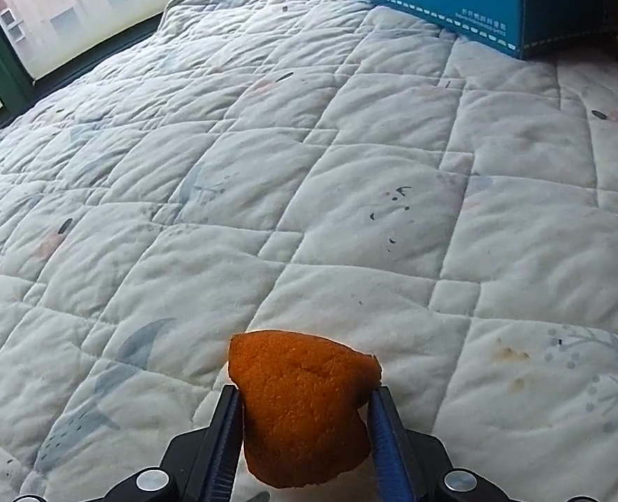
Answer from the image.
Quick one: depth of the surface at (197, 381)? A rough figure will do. Around 6 inches
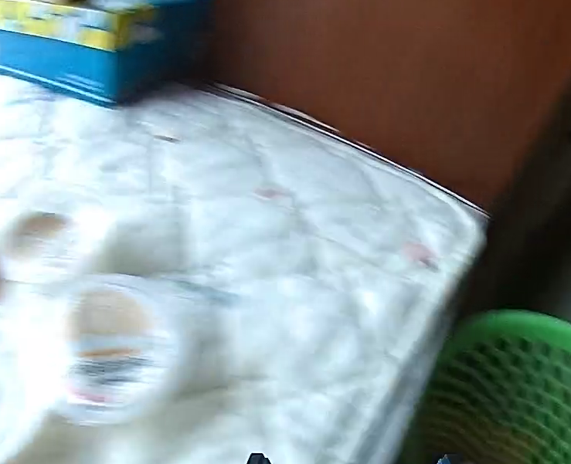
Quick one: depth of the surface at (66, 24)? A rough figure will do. Around 14 inches
